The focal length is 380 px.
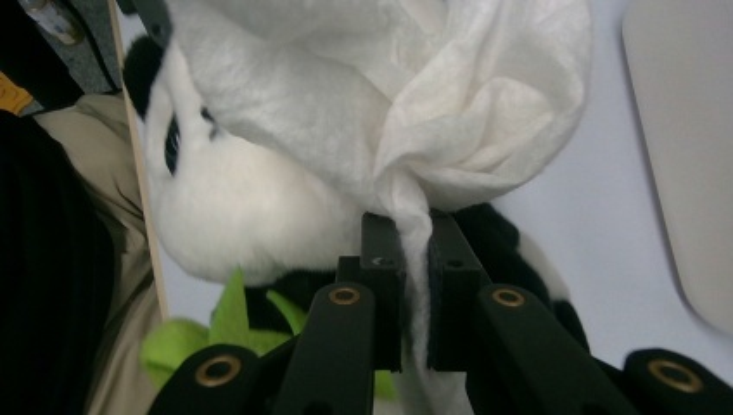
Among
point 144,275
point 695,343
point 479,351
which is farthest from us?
point 144,275

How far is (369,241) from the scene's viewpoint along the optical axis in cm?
8.6

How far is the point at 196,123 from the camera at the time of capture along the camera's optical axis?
0.314 ft

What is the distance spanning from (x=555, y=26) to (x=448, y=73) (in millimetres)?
26

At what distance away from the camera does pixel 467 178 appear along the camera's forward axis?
0.303 feet

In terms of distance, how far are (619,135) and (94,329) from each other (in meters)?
0.447

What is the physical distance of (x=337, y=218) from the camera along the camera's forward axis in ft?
0.338

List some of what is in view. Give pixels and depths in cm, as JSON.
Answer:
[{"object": "white wipe", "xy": [415, 111], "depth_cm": 9.2}]

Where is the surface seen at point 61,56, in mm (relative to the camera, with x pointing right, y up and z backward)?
(-859, 427, -1051)

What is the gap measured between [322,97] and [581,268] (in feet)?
0.721

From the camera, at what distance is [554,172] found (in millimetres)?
257

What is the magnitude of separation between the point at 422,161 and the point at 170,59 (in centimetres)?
9.0

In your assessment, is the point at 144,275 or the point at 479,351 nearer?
the point at 479,351

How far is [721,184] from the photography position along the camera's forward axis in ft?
0.657

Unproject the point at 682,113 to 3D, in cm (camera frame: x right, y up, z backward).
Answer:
(19.0, 5.7, -22.4)

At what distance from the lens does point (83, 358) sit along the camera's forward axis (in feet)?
1.038

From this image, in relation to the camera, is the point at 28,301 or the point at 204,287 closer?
the point at 204,287

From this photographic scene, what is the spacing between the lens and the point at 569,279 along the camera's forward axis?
23.8 cm
